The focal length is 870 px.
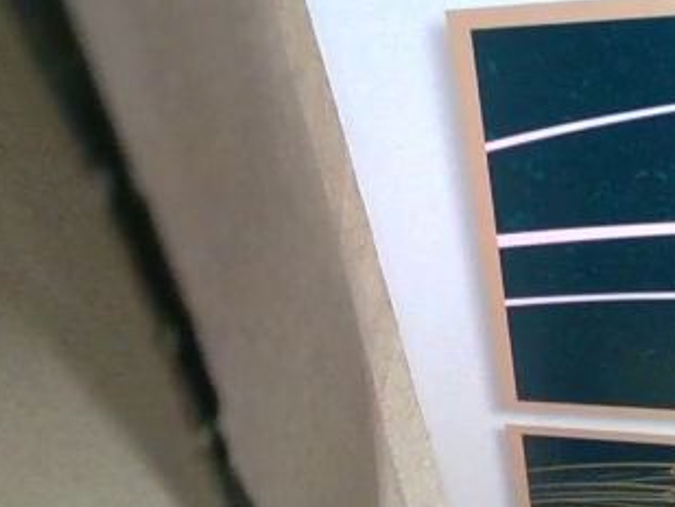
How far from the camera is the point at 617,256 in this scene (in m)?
0.50

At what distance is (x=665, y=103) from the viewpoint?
0.42 metres

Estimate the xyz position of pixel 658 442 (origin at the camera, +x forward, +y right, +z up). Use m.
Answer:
(0.624, 0.232, -0.137)

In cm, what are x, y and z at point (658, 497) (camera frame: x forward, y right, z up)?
(67.6, 25.2, -19.1)

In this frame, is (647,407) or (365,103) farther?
(647,407)

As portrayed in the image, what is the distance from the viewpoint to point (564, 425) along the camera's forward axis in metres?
0.64

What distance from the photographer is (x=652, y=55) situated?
40.4cm

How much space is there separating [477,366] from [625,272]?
138 millimetres

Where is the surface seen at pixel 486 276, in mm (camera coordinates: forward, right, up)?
(538, 92, -14)

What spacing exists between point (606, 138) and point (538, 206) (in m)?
0.06

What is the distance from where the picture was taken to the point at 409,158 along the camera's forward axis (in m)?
0.48

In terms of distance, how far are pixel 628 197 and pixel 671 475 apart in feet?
0.93

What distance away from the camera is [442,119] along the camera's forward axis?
45.6 centimetres

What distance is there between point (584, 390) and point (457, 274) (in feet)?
0.46

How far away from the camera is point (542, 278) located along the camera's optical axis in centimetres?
52.9

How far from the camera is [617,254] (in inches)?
19.69

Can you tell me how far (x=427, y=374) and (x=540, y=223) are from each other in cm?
17.4

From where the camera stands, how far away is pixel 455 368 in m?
0.61

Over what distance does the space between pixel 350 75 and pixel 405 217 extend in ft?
0.34
